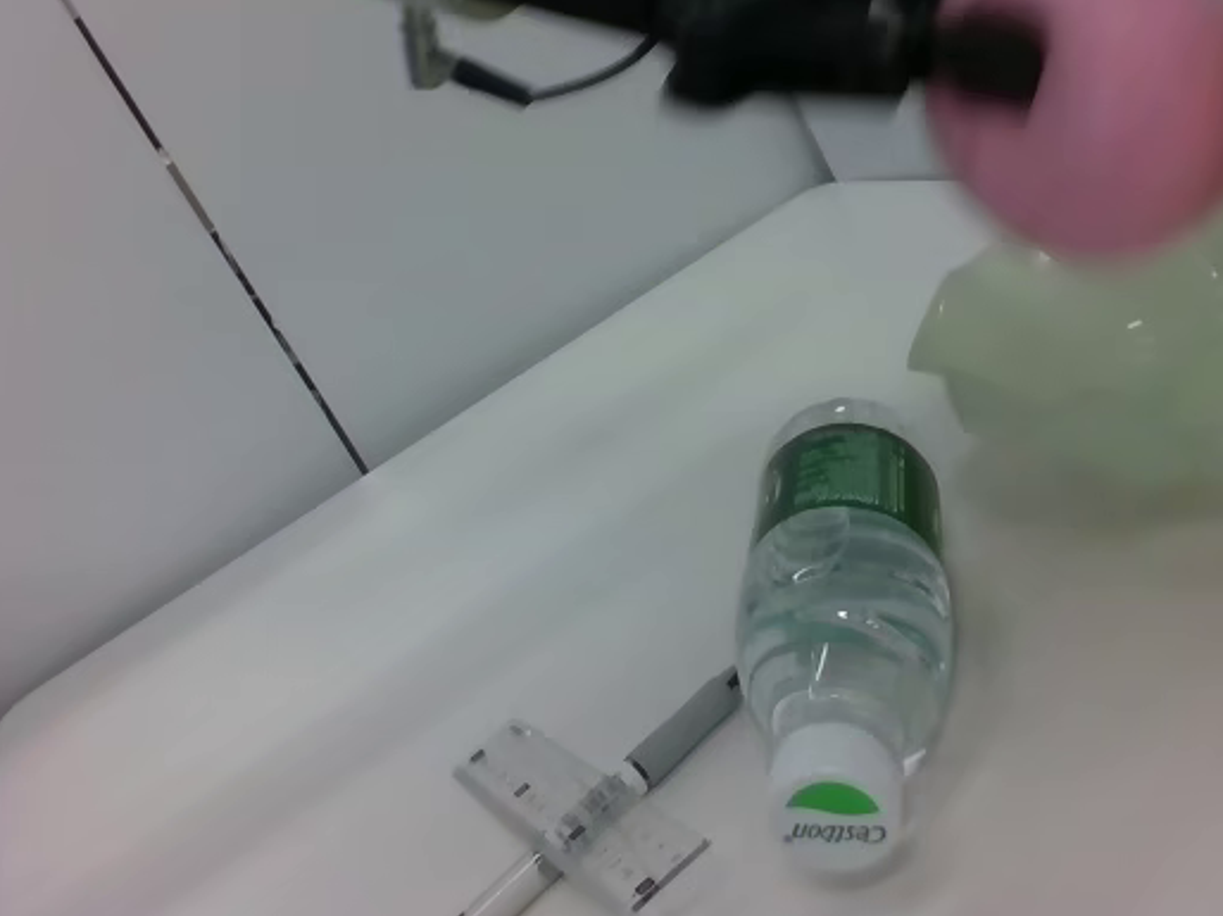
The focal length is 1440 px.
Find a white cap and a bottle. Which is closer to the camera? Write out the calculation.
White cap: pixel (836, 779), depth ~ 33.5 cm
Bottle: pixel (845, 624), depth ~ 37.3 cm
Compare the depths: 33.5 < 37.3
Closer to the camera: white cap
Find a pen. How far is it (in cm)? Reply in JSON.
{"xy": [672, 743], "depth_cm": 43.8}
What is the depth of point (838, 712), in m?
0.35
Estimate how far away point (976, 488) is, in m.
0.50
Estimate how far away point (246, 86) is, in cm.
82.5
